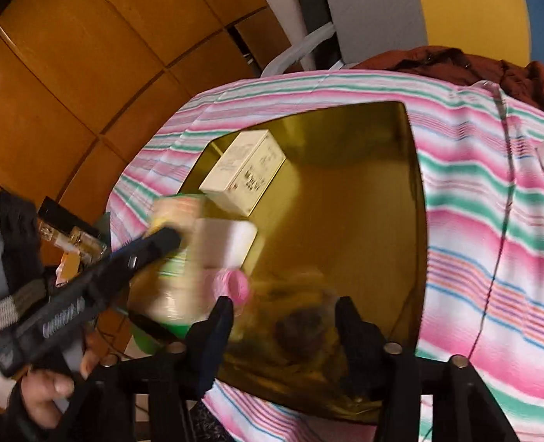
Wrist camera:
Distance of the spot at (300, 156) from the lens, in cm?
29.9 cm
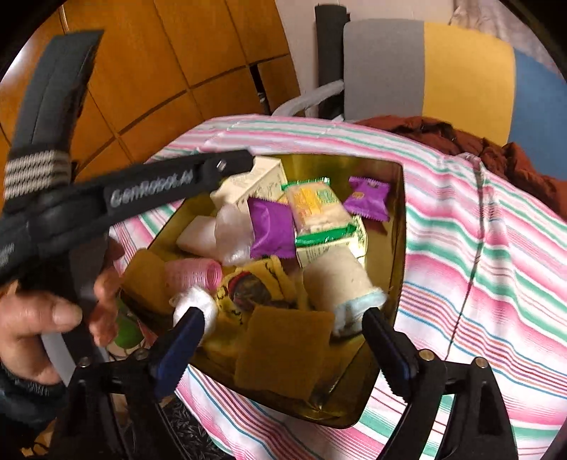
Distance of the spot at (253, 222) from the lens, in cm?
21.1 cm
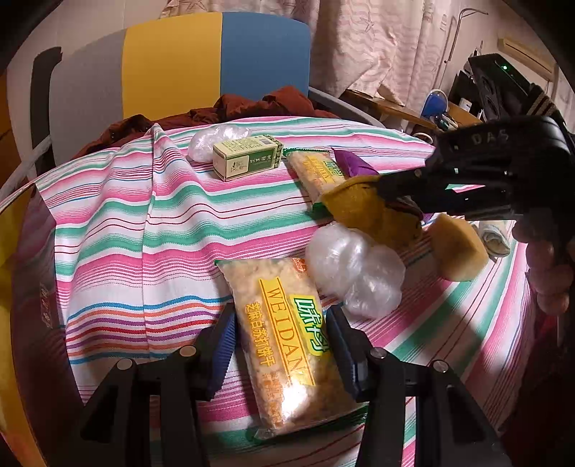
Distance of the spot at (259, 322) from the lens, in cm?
10.4 cm
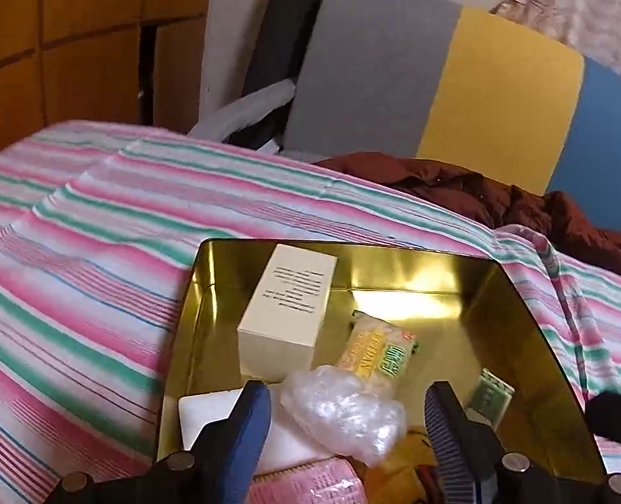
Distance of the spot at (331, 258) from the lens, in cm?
29.8 cm
